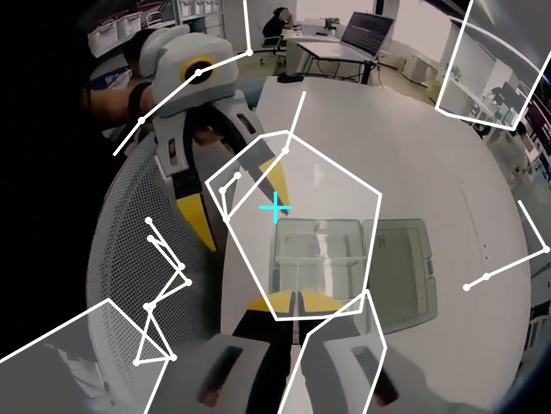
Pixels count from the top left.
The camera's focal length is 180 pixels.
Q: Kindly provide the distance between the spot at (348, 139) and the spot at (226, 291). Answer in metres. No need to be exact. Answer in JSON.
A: {"answer_m": 0.40}
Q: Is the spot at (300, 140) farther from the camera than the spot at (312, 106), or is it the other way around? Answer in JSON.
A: {"answer": "spot at (312, 106)"}
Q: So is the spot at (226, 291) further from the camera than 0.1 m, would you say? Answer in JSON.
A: {"answer": true}
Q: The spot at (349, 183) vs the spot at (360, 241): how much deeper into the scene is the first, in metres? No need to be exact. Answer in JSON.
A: {"answer_m": 0.09}
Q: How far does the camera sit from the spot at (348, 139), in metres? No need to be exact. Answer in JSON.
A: {"answer_m": 0.39}
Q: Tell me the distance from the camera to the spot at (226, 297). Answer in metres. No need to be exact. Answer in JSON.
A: {"answer_m": 0.23}
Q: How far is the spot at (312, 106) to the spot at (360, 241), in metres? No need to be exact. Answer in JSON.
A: {"answer_m": 0.41}
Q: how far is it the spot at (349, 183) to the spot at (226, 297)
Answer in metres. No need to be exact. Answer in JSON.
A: {"answer_m": 0.29}
